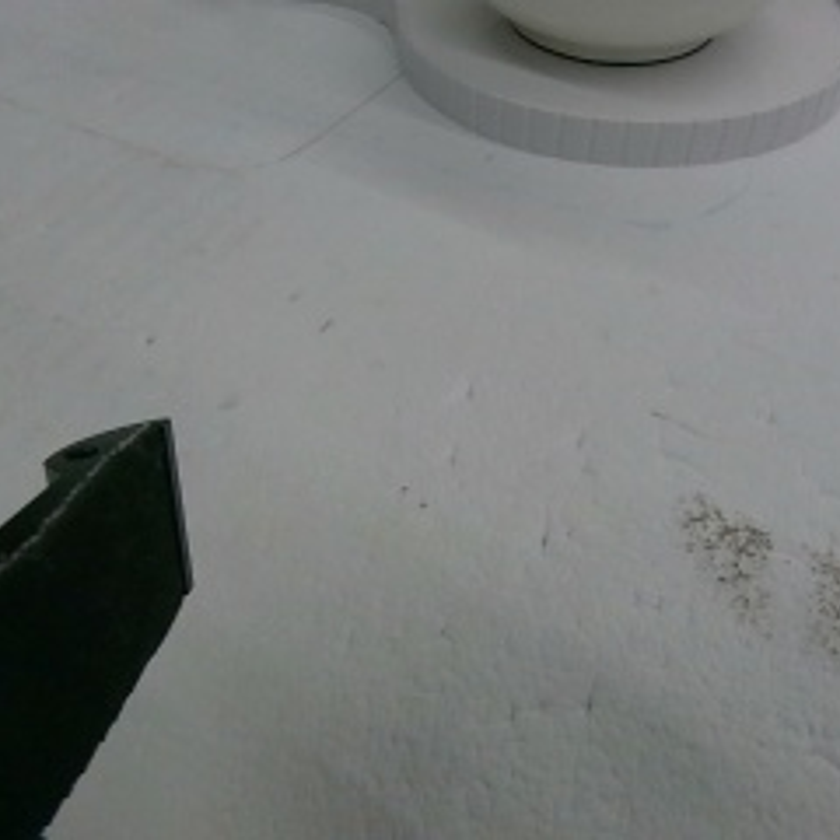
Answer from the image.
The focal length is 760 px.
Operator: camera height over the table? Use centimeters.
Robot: ~13.5 cm
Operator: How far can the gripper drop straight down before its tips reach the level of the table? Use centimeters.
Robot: ~4.4 cm
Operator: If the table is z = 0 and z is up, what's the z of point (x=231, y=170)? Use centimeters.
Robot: ~0.0 cm
